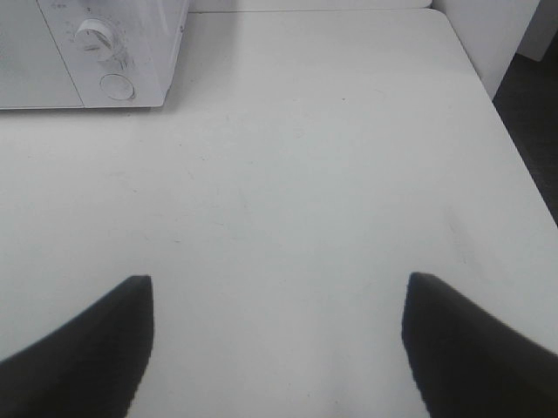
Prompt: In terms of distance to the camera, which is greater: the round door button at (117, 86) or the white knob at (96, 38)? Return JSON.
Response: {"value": "round door button"}

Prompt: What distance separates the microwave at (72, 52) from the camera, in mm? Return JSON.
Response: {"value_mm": 460}

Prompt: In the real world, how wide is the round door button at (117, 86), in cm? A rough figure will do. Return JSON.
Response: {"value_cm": 4}

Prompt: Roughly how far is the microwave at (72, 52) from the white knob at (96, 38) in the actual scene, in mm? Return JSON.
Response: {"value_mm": 49}

